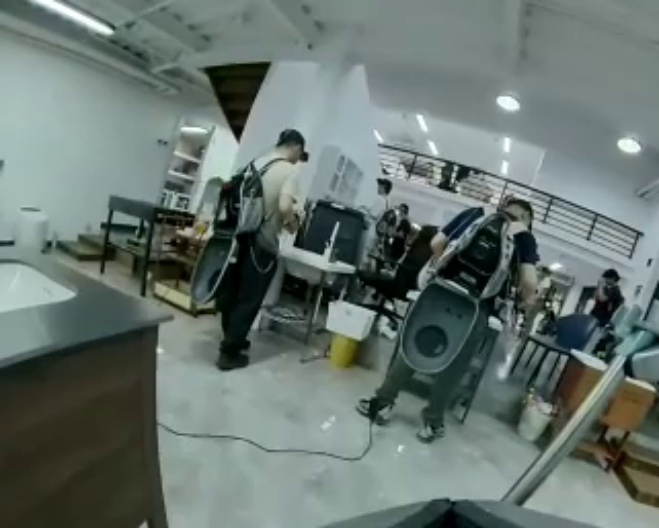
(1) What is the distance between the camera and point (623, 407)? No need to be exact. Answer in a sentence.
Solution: Point (623, 407) has a depth from the camera of 127cm.
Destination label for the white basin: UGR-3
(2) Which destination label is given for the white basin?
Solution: UGR-3
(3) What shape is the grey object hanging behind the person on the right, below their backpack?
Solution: It is roughly oval.
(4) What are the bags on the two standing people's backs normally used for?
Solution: They are normally used for carrying belongings on a person's back.
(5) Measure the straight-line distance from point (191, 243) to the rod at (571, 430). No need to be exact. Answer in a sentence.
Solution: Measured in 3D, the distance from point (191, 243) to the rod at (571, 430) is 335cm.
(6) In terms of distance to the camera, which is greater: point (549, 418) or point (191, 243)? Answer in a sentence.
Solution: Ranking point (549, 418) and point (191, 243) by depth, the farther comes out as point (191, 243).
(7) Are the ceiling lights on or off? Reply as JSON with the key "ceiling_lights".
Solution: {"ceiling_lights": "on"}
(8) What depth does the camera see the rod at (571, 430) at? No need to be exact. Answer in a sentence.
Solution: Judging by eye, the rod at (571, 430) is 14cm from the camera.
